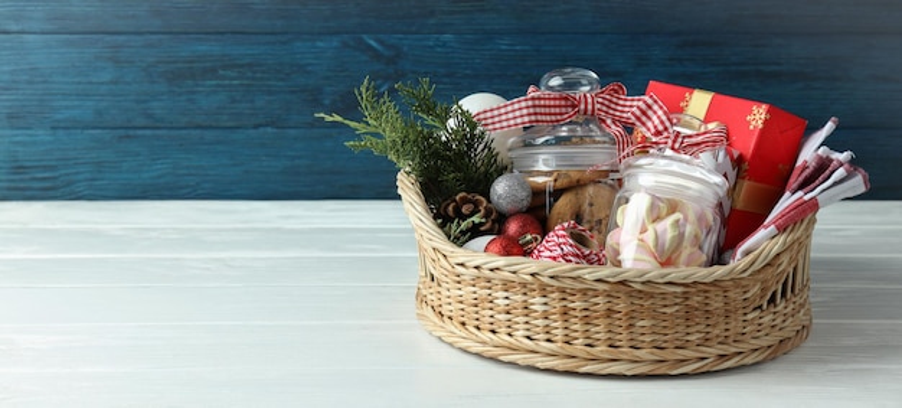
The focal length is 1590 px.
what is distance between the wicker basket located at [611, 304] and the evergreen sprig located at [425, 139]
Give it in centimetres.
32.7 centimetres.

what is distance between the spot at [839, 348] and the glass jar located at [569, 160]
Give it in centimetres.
34.1 centimetres.

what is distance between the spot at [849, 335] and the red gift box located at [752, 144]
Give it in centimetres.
22.8 centimetres.

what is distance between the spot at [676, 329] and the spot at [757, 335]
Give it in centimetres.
10.3 centimetres.

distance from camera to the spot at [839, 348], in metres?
1.654 metres.

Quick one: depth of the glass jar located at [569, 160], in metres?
1.683 metres.

